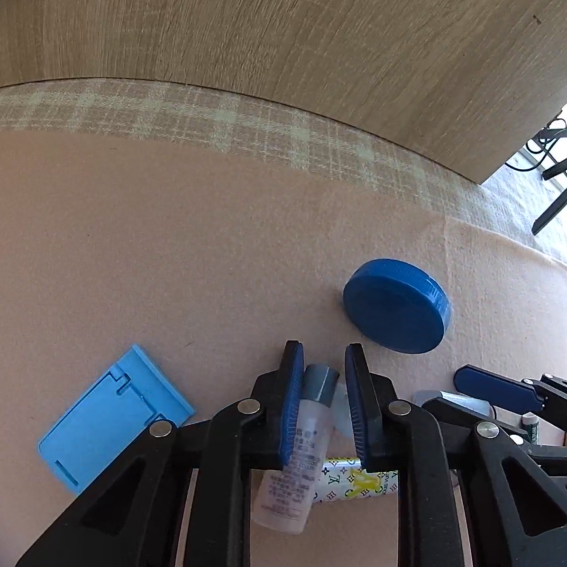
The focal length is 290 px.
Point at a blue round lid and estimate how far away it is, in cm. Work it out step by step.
Location: (396, 304)
Edge pixels: (349, 279), (444, 331)
Size in the image = √((444 − 349)² + (331 − 279)²) = 108 px
Actual size ≈ 4.6 cm
Depth = focal length × actual size ÷ size in the image = 290 × 4.6 ÷ 108 = 12.4 cm
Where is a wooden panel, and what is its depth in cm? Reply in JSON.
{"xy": [275, 46], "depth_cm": 12.8}
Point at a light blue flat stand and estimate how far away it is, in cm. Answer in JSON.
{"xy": [114, 413], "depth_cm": 8.3}
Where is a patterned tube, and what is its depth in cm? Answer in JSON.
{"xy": [355, 482], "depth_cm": 11.0}
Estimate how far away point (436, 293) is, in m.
0.109
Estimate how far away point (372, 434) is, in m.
0.070
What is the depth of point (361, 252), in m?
0.159
